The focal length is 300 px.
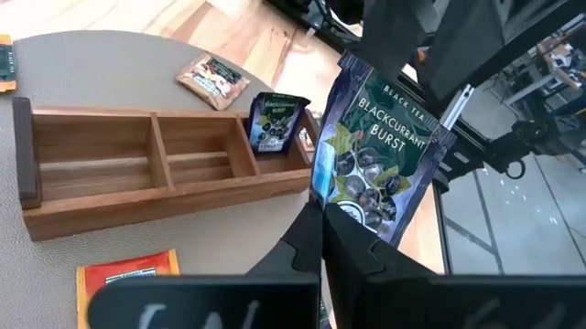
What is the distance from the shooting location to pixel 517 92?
4425 mm

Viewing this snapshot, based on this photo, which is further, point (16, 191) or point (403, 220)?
point (16, 191)

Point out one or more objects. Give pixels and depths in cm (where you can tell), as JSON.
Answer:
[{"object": "orange sachet", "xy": [127, 273]}, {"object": "blue tea sachet", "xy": [375, 145], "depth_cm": 12.2}]

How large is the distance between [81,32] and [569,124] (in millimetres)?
858

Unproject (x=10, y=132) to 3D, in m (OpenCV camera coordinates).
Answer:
(-0.215, -0.026, 0.222)

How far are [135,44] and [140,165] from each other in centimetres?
15.9

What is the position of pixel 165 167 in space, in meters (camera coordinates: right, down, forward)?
(-0.099, 0.000, 0.224)

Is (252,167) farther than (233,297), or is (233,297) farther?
(252,167)

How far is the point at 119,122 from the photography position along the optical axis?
0.23 m

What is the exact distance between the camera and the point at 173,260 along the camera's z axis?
23.6 cm

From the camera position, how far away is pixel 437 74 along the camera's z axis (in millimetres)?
103

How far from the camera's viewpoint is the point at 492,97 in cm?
416.7

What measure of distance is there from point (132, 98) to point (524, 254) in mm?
3059

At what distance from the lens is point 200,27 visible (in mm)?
399

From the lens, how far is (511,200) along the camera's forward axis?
2.85 meters

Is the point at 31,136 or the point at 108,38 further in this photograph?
the point at 108,38

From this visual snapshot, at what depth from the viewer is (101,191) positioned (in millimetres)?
228

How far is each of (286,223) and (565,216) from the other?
4502mm
